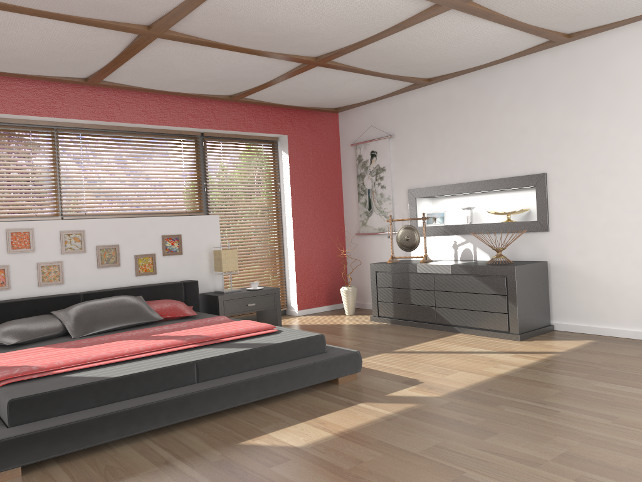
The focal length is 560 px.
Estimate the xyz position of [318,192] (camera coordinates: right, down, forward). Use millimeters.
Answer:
(-34, -585, 6697)

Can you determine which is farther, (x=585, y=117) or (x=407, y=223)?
(x=407, y=223)

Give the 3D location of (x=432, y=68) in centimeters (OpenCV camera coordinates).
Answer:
(97, -150, 485)

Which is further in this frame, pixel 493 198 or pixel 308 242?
pixel 308 242

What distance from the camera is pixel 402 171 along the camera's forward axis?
615 centimetres

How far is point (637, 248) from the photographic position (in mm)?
4298

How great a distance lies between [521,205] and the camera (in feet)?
17.5

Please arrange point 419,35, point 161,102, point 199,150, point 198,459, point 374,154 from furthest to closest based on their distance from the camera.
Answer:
point 374,154
point 199,150
point 161,102
point 419,35
point 198,459

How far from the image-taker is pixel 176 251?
544 cm

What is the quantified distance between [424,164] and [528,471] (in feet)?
13.4

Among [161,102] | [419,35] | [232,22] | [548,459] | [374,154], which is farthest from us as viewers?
[374,154]

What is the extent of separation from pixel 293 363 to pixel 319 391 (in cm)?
24

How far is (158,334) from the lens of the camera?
12.6ft

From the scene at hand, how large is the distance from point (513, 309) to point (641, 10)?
2.33m

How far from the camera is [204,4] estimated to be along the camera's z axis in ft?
10.8

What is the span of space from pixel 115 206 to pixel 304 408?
10.5 ft

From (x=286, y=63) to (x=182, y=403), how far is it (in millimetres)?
2914

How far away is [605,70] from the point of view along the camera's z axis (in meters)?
4.40

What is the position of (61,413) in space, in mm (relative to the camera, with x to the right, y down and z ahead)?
(-1231, 818, 2634)

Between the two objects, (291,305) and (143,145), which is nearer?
(143,145)

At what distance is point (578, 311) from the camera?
4.69 m

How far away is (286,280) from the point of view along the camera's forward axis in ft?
21.7

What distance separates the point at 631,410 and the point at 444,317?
7.71 feet
